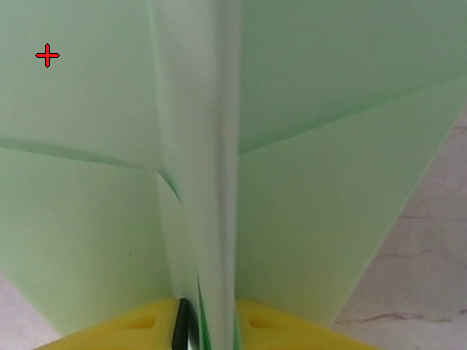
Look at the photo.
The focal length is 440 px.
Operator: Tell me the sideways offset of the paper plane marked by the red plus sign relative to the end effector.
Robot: 29 mm to the left.
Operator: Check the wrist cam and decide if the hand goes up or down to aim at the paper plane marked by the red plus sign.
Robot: Up.
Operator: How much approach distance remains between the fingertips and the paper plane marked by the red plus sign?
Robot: 14 mm.
